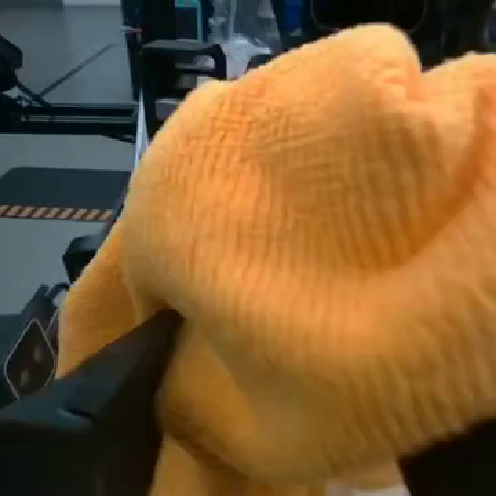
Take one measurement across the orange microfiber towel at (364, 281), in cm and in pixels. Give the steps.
Physical size ≈ 6.6 cm
Edge pixels: (270, 63), (434, 441)
Size in pixels = √((434 - 270)² + (441 - 63)²) = 412 px
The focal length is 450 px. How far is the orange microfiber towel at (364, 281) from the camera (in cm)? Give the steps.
Distance from the camera = focal length · physical size / size in pixels = 450 · 6.6 / 412 = 7.2 cm
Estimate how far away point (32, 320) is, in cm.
26.2
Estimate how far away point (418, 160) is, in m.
0.063
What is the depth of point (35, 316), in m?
0.273
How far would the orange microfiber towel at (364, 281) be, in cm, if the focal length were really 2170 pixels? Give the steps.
Distance from the camera = focal length · physical size / size in pixels = 2170 · 6.6 / 412 = 34.8 cm
